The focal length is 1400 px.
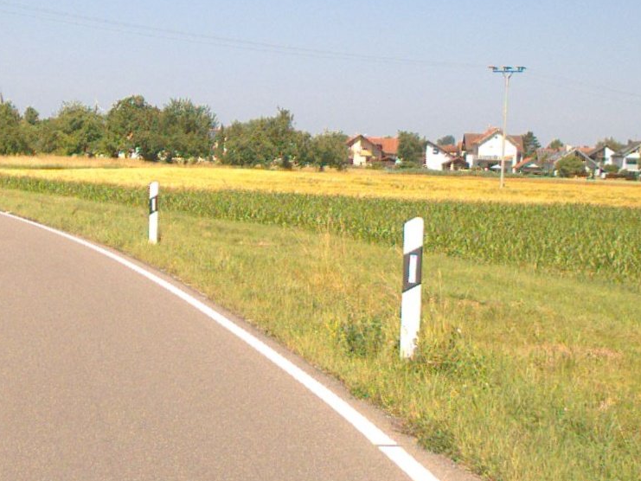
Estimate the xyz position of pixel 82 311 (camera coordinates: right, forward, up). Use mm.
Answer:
(-2297, 13431, -654)

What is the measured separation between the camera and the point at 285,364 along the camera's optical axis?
10.2m

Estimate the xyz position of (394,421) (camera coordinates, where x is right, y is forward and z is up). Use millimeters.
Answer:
(413, 8046, -972)

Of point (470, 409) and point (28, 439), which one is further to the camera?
point (470, 409)

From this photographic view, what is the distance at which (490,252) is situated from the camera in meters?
33.5

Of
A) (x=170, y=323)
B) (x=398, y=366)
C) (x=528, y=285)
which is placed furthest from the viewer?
(x=528, y=285)

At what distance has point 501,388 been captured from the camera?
8.39 metres

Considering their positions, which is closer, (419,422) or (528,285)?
(419,422)

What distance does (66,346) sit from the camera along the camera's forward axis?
1098cm

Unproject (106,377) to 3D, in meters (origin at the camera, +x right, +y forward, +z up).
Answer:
(-1.46, 9.48, -0.89)

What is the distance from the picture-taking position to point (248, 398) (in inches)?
344

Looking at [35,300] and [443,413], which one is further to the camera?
[35,300]

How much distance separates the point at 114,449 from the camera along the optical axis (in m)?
7.19

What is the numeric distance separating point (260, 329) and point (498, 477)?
227 inches

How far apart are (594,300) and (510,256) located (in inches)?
392

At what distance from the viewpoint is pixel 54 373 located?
9505 mm

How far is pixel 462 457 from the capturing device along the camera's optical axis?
23.3ft

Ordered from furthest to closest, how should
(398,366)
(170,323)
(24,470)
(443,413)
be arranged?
(170,323), (398,366), (443,413), (24,470)

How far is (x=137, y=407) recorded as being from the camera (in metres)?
8.35

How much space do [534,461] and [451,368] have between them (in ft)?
9.40

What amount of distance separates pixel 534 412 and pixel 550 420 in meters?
0.86

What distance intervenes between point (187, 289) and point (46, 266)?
12.2 ft

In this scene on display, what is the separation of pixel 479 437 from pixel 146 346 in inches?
175
